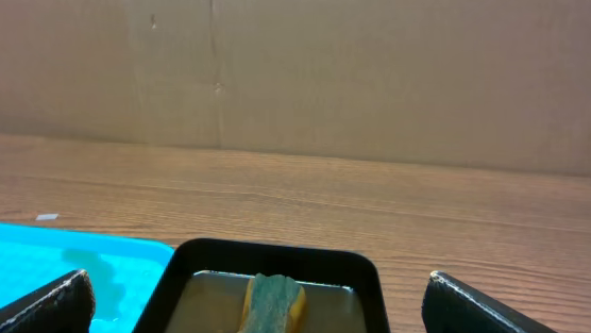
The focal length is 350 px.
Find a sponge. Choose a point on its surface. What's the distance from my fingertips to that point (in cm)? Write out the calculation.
Where the fingertips would meet: at (255, 289), depth ≈ 9.5 cm
Sponge: at (274, 295), depth ≈ 29.5 cm
Ahead = object depth − fingertip depth = 29.5 − 9.5 = 20.0 cm
Right of the fingertips ≈ 1.6 cm
Down from the fingertips ≈ 7.9 cm
Straight-line distance = √(ahead² + right² + down²) = √(20.0² + 1.6² + 7.9²) = 21.6 cm
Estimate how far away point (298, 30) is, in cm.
54.0
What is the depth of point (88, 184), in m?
0.535
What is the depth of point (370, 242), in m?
0.409
